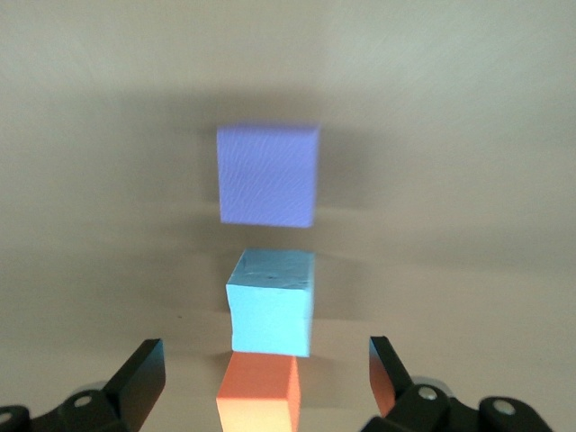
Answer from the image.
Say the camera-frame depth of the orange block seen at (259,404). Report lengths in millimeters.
286 mm.

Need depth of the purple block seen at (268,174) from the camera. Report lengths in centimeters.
21 cm.

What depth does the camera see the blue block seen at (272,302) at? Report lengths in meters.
0.24 m.

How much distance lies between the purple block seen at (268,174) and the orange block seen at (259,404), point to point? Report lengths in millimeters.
196 mm.

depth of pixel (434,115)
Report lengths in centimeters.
25 cm.

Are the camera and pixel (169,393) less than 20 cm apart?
No.

